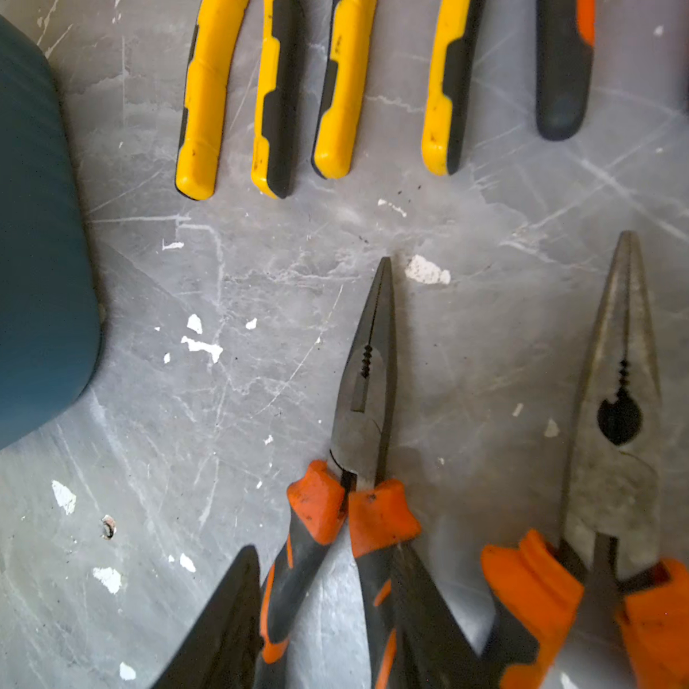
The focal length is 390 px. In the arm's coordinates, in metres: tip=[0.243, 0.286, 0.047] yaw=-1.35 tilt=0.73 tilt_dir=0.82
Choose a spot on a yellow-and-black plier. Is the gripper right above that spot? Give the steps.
Yellow-and-black plier: pixel (197, 89)
Where the gripper would land: (354, 537)
Offset right in the image ≈ -0.069 m
Offset up in the image ≈ 0.158 m
Image right, in the arm's axes = (cos(yaw), sin(yaw)) = (cos(-1.35), sin(-1.35)) = (0.219, -0.976)
Image up, in the arm's axes = (-sin(yaw), cos(yaw)) = (0.976, 0.219)
Move = offset right × image right + offset up × image up = -0.069 × (0.219, -0.976) + 0.158 × (0.976, 0.219) = (0.139, 0.102) m
New position = tip + move = (0.243, 0.286) + (0.139, 0.102) = (0.382, 0.388) m
Length of the move = √(0.139² + 0.102²) = 0.172 m
Lined up (within 0.02 m)? 0.172 ≥ 0.02, so no
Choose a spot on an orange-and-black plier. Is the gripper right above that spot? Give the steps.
Orange-and-black plier: pixel (326, 496)
Where the gripper would land: (354, 537)
Offset right in the image ≈ -0.010 m
Offset up in the image ≈ 0.010 m
Image right, in the arm's axes = (cos(yaw), sin(yaw)) = (cos(-1.35), sin(-1.35)) = (0.219, -0.976)
Image up, in the arm's axes = (-sin(yaw), cos(yaw)) = (0.976, 0.219)
Move = offset right × image right + offset up × image up = -0.010 × (0.219, -0.976) + 0.010 × (0.976, 0.219) = (0.008, 0.012) m
New position = tip + move = (0.243, 0.286) + (0.008, 0.012) = (0.251, 0.298) m
Length of the move = √(0.008² + 0.012²) = 0.014 m
Lined up (within 0.02 m)? 0.014 < 0.02, so yes
